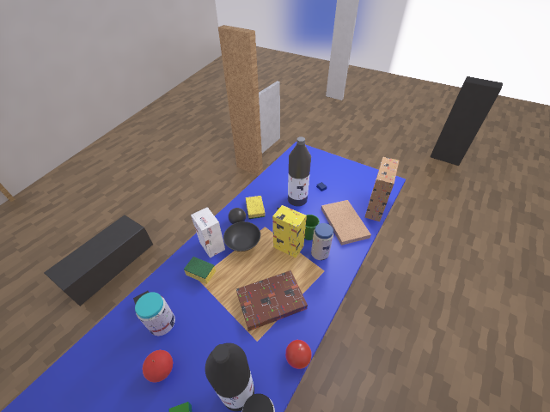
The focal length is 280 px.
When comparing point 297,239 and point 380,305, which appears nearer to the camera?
point 297,239

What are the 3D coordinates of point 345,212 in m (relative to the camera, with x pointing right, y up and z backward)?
(0.295, -0.027, -1.184)

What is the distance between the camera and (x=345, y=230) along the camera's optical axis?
3.663 feet

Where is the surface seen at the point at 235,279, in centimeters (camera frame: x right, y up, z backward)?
(-14.0, -25.7, -99.6)

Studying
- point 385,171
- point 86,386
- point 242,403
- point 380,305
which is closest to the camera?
point 242,403

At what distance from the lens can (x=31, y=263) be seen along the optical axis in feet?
6.919

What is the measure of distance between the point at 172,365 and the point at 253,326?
24.2cm

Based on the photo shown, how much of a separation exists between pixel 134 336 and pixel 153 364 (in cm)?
16.3

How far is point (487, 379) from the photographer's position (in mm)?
1542

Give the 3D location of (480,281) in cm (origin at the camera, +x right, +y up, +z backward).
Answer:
(141.0, -52.1, -195.3)

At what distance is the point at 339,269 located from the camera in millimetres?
1018

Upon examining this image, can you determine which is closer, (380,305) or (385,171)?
(385,171)

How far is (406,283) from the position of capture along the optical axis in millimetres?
1951

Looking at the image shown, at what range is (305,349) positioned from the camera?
77.2 cm

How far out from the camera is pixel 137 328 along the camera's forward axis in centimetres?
88.2

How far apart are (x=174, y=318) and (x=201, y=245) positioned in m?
0.293

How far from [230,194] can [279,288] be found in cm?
176.2

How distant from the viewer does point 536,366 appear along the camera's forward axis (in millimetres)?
1583

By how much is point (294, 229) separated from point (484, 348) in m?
1.543

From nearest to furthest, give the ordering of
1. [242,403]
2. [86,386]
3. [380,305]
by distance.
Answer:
[242,403] → [86,386] → [380,305]

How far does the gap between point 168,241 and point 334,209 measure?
152.2cm

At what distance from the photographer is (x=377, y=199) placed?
110.4 centimetres

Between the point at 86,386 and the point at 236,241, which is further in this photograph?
the point at 236,241
